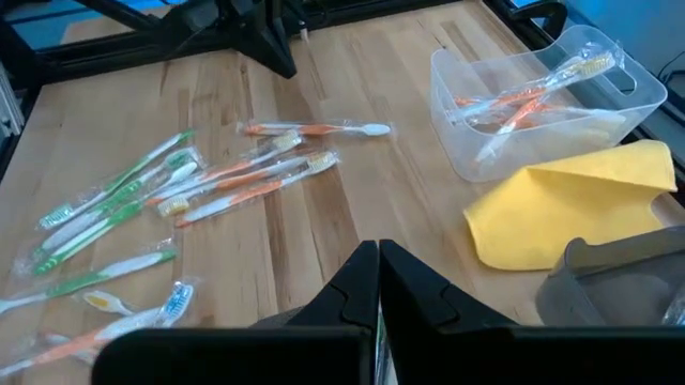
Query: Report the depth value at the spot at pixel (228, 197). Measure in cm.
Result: around 38cm
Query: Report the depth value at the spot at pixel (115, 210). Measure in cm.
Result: around 38cm
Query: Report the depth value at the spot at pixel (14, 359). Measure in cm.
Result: around 30cm
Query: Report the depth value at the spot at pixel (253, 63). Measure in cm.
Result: around 53cm
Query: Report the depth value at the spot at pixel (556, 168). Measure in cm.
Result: around 33cm
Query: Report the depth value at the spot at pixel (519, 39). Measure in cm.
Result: around 52cm
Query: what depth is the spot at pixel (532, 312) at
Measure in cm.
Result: around 29cm
